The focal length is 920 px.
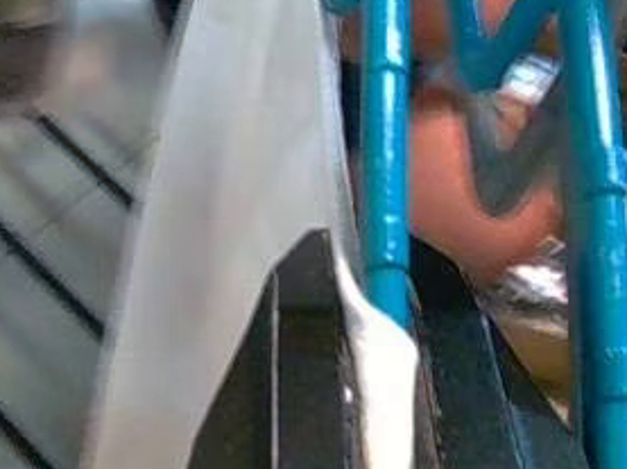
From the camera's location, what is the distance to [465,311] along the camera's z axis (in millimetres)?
82

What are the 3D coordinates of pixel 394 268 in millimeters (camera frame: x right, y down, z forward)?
(7, 3, 81)

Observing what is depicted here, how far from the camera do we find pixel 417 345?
7.9 centimetres

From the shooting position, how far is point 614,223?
0.081m

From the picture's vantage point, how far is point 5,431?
916 mm

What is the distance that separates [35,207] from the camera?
3.403 feet

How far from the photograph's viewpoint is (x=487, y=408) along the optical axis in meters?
0.074

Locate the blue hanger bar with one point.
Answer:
(388,57)

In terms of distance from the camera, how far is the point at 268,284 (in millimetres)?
83

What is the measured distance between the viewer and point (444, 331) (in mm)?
80
